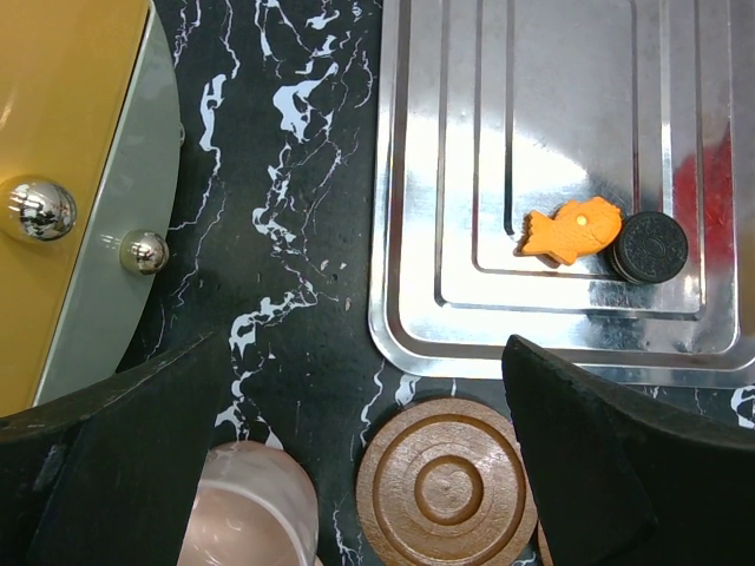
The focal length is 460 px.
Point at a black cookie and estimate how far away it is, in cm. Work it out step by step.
Position in the image: (649, 245)
Endpoints: (632, 282), (668, 216)
Apparent span = sqrt((668 - 632)^2 + (282 - 216)^2) = 75 px
Real span: about 4.8 cm
Depth = focal length * real span / apparent span = 460 * 4.8 / 75 = 29.4 cm
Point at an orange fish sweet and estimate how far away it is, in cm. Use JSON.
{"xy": [572, 230], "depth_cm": 28.0}
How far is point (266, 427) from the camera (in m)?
0.280
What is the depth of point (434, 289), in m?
0.289
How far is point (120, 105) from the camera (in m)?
0.193
